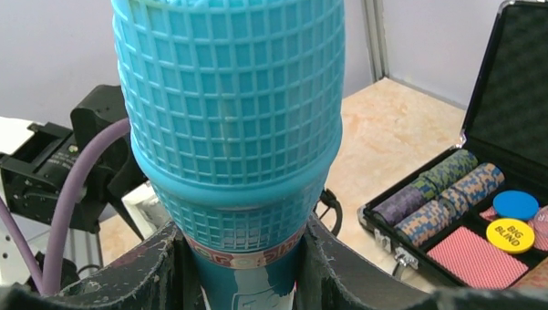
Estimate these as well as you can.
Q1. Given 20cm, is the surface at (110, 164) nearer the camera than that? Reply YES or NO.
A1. NO.

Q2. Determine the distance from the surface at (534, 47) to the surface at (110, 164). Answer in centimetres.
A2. 54.0cm.

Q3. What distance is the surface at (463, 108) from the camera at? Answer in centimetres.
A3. 75.9cm.

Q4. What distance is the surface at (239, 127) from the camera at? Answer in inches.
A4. 2.7in.

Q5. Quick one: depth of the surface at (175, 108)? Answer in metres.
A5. 0.068m.

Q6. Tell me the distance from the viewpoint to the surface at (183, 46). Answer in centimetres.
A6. 6.1cm.

